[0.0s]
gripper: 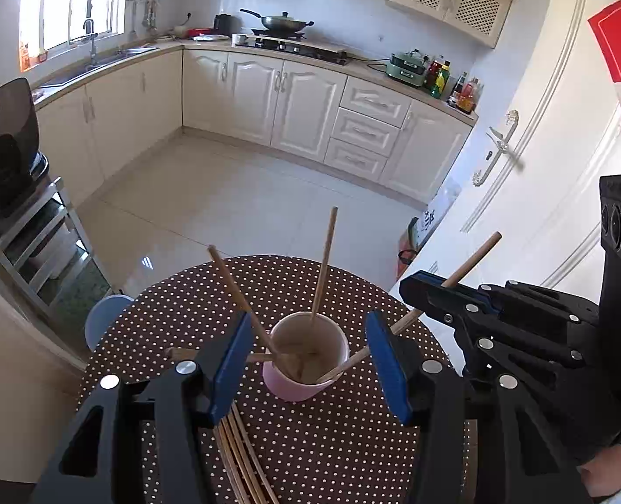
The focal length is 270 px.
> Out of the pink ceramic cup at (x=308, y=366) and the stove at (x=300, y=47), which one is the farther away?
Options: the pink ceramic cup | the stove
the stove
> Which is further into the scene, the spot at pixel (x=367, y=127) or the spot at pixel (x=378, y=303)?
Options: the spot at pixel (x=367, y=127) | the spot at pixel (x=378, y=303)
the spot at pixel (x=367, y=127)
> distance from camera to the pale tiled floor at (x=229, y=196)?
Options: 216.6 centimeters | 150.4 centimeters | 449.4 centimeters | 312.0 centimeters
150.4 centimeters
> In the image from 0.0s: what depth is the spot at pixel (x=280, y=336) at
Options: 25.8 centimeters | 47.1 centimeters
25.8 centimeters
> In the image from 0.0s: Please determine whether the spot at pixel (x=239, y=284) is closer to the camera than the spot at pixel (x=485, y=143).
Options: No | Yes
Yes
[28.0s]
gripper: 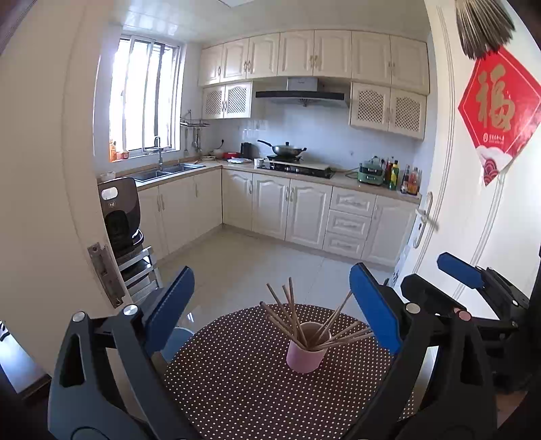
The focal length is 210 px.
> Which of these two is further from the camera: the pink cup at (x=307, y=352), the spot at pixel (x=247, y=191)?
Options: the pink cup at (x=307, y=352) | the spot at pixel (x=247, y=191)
the spot at pixel (x=247, y=191)
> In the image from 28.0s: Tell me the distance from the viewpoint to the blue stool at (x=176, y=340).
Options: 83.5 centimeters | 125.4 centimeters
83.5 centimeters
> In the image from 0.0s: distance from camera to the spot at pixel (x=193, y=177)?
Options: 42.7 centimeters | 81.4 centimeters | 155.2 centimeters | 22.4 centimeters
155.2 centimeters
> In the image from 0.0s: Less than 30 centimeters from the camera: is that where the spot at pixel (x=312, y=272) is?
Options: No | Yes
No
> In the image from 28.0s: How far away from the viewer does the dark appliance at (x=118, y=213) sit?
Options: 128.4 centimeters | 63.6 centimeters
63.6 centimeters
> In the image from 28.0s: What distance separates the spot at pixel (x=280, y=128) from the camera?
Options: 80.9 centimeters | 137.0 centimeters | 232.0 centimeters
232.0 centimeters
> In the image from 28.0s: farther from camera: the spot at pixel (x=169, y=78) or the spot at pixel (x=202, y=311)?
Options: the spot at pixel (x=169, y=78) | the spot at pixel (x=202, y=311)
the spot at pixel (x=169, y=78)
